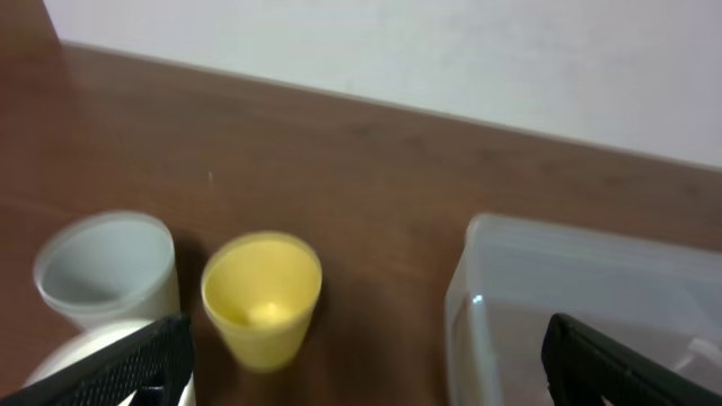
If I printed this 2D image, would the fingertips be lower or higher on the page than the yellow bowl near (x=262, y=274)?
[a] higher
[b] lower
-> [b] lower
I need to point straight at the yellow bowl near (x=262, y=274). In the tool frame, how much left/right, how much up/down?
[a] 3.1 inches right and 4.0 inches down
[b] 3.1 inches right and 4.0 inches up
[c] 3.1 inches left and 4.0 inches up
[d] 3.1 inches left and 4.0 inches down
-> [d] 3.1 inches left and 4.0 inches down
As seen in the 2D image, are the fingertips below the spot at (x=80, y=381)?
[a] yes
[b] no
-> [b] no
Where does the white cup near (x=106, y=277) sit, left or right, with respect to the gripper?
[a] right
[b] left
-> [b] left
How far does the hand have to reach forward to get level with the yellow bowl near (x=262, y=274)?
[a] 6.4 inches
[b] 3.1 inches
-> [a] 6.4 inches
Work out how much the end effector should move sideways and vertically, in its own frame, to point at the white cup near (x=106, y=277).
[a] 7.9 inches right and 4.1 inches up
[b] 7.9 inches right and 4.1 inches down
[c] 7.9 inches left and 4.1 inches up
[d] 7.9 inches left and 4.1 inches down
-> [d] 7.9 inches left and 4.1 inches down
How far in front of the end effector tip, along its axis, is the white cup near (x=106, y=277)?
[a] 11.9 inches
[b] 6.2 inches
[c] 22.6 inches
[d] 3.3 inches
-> [b] 6.2 inches
